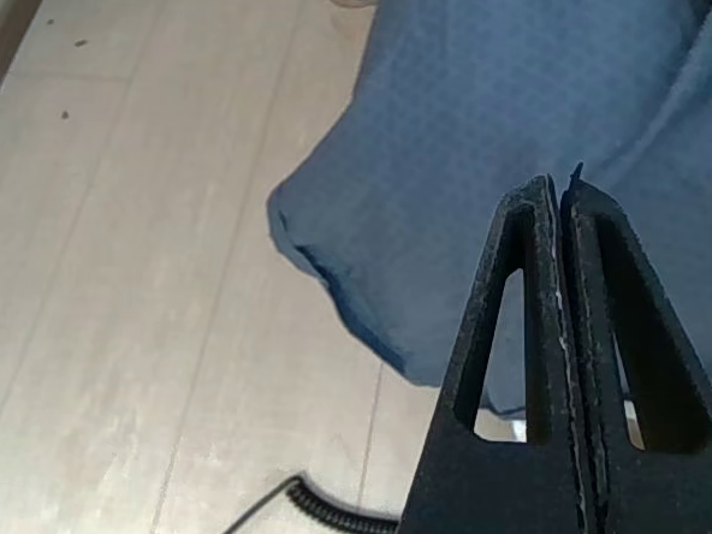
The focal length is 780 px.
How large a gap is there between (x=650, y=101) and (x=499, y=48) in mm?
66

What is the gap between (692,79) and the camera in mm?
272

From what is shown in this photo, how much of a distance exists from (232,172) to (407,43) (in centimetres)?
81.0

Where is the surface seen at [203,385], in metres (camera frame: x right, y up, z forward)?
(-0.176, -0.141, 0.985)

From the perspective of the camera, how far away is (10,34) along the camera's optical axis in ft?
4.238

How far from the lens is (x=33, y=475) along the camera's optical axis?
98.1 centimetres

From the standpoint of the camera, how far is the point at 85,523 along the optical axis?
0.939m

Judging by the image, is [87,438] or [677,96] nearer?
[677,96]

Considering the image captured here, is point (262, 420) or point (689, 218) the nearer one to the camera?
point (689, 218)

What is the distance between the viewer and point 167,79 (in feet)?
4.047

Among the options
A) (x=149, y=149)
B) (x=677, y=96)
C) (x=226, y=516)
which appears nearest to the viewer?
(x=677, y=96)

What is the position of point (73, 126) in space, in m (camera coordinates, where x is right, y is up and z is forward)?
(-0.409, 0.208, 1.226)

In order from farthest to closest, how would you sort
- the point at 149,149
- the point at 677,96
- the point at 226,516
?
1. the point at 149,149
2. the point at 226,516
3. the point at 677,96

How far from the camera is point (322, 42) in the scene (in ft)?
3.956

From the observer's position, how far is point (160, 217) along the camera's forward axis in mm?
1116

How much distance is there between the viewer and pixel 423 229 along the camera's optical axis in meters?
0.359

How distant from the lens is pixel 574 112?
0.298m

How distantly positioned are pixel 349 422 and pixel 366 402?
0.030 m

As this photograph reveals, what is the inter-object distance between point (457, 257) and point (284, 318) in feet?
2.157

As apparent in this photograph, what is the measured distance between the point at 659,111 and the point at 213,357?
2.590 ft

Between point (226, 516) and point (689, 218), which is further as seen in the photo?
point (226, 516)

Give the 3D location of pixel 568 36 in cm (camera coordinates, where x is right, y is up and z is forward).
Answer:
(8.4, 9.1, 29.7)

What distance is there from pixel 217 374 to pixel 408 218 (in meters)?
0.672
